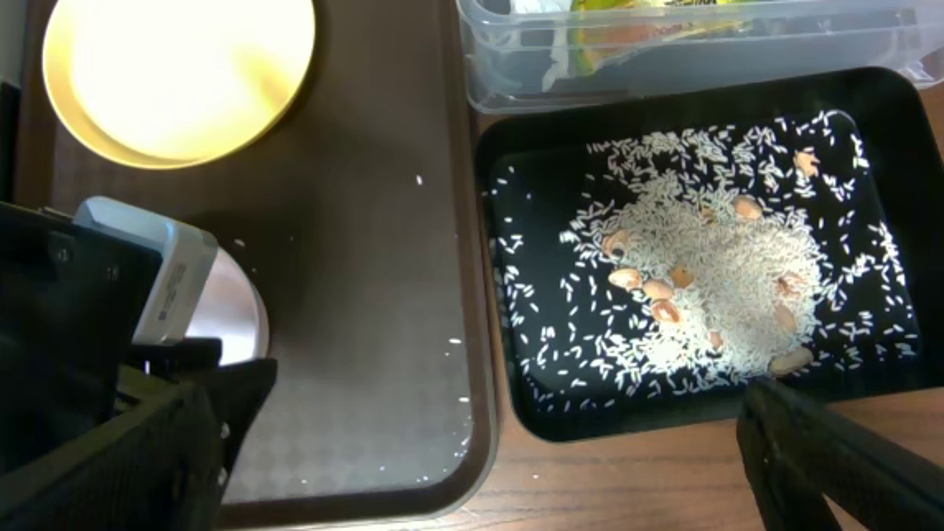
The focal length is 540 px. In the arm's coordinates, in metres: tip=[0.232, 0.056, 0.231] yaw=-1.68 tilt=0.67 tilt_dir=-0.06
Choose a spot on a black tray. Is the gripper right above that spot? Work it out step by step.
Black tray: at (867, 93)
Spot straight below the gripper: (478, 383)
Error right in the picture ≈ 0.245 m
Error up in the picture ≈ 0.179 m
Picture right, in the arm's axes = (cos(yaw), sin(yaw)) = (cos(-1.68), sin(-1.68)) = (-0.109, -0.994)
Picture up, in the arm's axes = (-sin(yaw), cos(yaw)) = (0.994, -0.109)
Move = error right · picture right + error up · picture up = 0.245 · (-0.109, -0.994) + 0.179 · (0.994, -0.109) = (0.151, -0.263) m
Target = tip + move = (0.232, 0.056) + (0.151, -0.263) = (0.383, -0.207) m
Distance to move = √(0.151² + (-0.263)²) = 0.303 m
Lined up (within 0.02 m)? 0.303 ≥ 0.02, so no
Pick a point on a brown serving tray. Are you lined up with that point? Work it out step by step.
Brown serving tray: at (368, 449)
Spot straight below the gripper: (478, 383)
Error right in the picture ≈ -0.066 m
Error up in the picture ≈ -0.039 m
Picture right, in the arm's axes = (cos(yaw), sin(yaw)) = (cos(-1.68), sin(-1.68)) = (-0.109, -0.994)
Picture up, in the arm's axes = (-sin(yaw), cos(yaw)) = (0.994, -0.109)
Move = error right · picture right + error up · picture up = -0.066 · (-0.109, -0.994) + (-0.039) · (0.994, -0.109) = (-0.032, 0.070) m
Target = tip + move = (0.232, 0.056) + (-0.032, 0.070) = (0.200, 0.126) m
Distance to move = √((-0.032)² + 0.070²) = 0.077 m
Lined up (within 0.02 m)? 0.077 ≥ 0.02, so no
